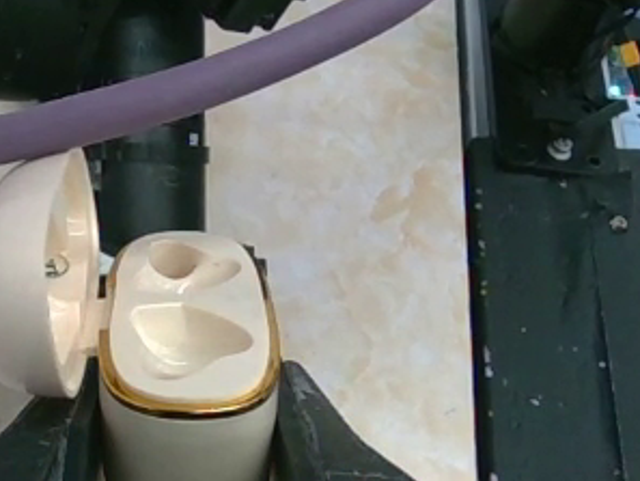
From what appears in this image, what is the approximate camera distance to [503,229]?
52.2cm

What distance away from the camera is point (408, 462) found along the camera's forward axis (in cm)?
43.7

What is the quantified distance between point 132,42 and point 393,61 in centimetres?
30.1

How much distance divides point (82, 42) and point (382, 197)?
257 mm

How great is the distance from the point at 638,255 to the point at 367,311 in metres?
0.156

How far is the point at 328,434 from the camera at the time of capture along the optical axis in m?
0.109

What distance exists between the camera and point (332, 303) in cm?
47.5

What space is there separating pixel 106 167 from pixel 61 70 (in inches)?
1.79

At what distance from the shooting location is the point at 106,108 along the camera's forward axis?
0.419 ft

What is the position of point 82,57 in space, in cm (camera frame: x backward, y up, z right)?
(-29.6, 5.9, -7.7)

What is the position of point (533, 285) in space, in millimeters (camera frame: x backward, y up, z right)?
(-505, -24, 108)

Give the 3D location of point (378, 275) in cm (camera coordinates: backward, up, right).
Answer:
(-49.2, -1.8, 2.8)

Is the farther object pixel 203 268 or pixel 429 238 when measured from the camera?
pixel 429 238

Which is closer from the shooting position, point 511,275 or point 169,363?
point 169,363

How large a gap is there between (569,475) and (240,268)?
363mm

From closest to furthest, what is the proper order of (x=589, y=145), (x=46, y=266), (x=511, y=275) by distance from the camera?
1. (x=46, y=266)
2. (x=511, y=275)
3. (x=589, y=145)

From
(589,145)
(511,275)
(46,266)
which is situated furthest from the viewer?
(589,145)

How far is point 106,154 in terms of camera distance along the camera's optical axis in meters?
0.326

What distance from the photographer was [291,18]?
23.09 inches

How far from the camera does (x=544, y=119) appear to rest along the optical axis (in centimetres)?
55.9

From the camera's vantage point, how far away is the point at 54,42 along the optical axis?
0.283 m

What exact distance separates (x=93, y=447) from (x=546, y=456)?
0.373 meters
